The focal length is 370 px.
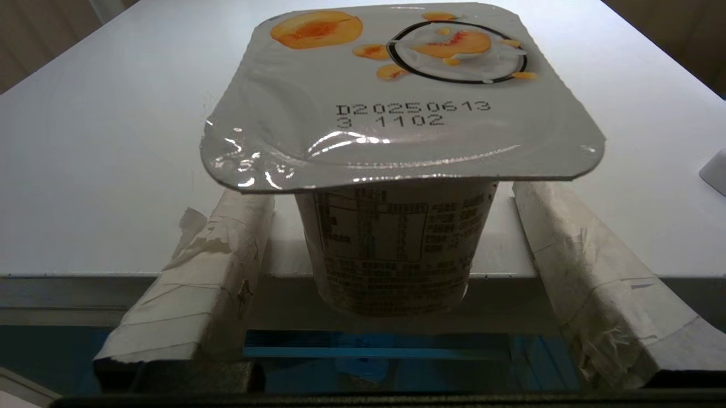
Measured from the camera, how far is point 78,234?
0.14 metres

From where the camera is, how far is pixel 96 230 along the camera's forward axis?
147 millimetres
